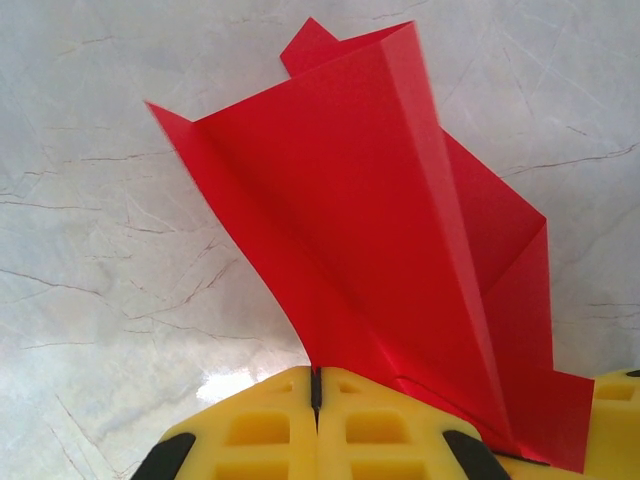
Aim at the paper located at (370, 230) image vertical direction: Up
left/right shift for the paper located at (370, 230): 1.5 cm to the right
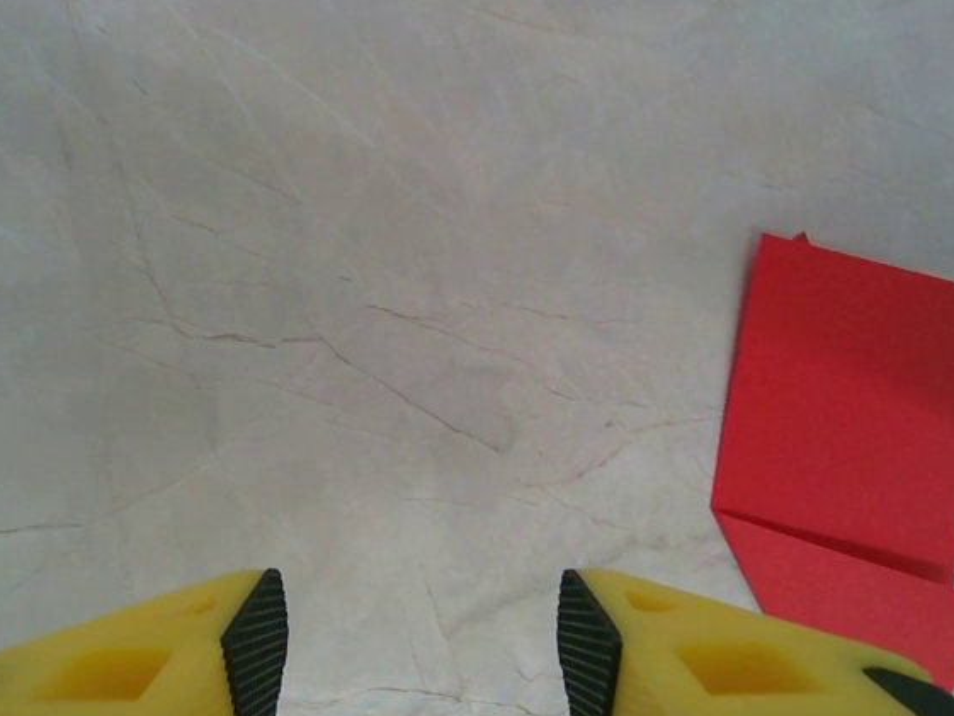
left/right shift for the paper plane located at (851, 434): 15.0 cm to the right
